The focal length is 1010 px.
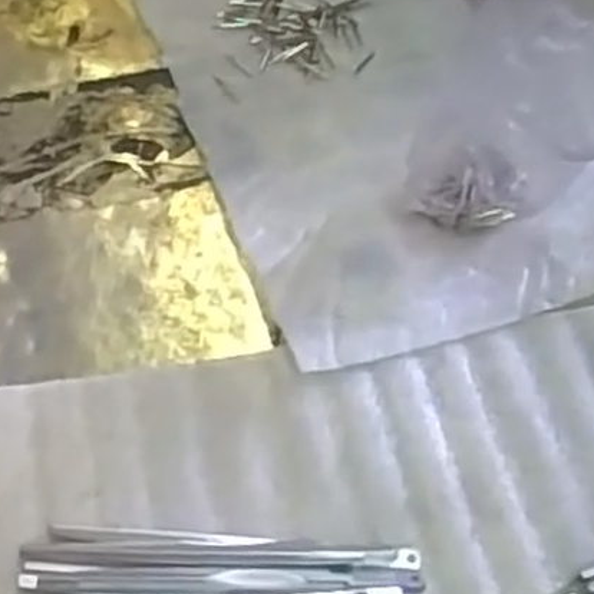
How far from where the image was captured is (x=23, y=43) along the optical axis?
0.380 meters

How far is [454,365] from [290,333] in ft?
0.171

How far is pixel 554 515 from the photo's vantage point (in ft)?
1.021

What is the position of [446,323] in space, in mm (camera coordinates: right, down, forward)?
(47, 8, 338)

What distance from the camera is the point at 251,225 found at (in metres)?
0.347

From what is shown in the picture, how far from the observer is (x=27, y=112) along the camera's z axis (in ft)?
1.193

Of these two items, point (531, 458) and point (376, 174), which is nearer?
point (531, 458)

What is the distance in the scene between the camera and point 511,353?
0.336 meters

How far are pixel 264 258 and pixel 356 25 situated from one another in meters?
0.115

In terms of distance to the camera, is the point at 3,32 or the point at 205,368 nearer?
the point at 205,368

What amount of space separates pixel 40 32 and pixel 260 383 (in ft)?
0.559

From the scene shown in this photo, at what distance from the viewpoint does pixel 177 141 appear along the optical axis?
0.363 metres

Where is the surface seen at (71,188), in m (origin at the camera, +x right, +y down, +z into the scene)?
(-0.080, -0.038, 0.349)

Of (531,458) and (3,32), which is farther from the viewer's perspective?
(3,32)

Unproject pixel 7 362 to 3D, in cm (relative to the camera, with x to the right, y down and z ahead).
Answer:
(-9.1, 2.1, 31.5)

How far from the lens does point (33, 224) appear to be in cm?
34.1

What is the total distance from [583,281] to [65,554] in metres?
0.187

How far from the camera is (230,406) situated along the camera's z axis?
1.032ft

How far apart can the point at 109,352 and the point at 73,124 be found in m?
0.094

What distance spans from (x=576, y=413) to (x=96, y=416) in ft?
0.480

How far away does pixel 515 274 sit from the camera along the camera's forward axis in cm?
34.9
